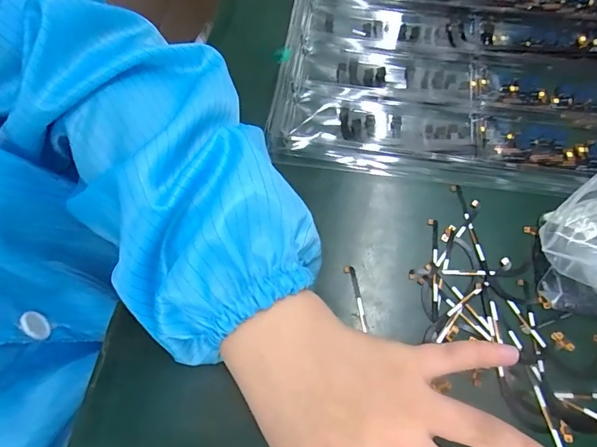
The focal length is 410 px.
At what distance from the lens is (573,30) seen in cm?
27.9

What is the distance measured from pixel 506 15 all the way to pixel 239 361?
29.9cm

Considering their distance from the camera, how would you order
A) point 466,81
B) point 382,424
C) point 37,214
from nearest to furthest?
1. point 382,424
2. point 37,214
3. point 466,81

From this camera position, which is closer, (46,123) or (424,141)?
(46,123)

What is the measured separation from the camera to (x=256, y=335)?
182 millimetres

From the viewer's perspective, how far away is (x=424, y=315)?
0.236 m

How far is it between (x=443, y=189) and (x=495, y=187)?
0.109 ft

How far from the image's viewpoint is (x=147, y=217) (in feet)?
0.589

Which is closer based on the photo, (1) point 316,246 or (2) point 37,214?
(1) point 316,246

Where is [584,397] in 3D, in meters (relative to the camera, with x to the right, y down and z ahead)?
(0.154, 0.093, 0.219)

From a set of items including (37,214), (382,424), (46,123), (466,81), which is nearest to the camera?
(382,424)

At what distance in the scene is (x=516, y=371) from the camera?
8.87 inches

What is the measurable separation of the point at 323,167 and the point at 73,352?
207mm

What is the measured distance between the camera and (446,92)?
0.276m

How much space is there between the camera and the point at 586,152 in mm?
258

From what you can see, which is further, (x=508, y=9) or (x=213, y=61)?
(x=508, y=9)

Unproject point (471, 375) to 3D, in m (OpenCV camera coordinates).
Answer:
(0.095, 0.083, 0.224)

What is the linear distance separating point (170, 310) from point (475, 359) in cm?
14.6

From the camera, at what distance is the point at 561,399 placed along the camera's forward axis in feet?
0.721

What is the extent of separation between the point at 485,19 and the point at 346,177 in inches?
6.37

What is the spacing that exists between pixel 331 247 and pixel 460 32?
0.189 meters

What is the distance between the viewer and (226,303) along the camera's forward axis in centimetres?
18.4

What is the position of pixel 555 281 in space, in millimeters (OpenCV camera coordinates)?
(149, 33, 231)
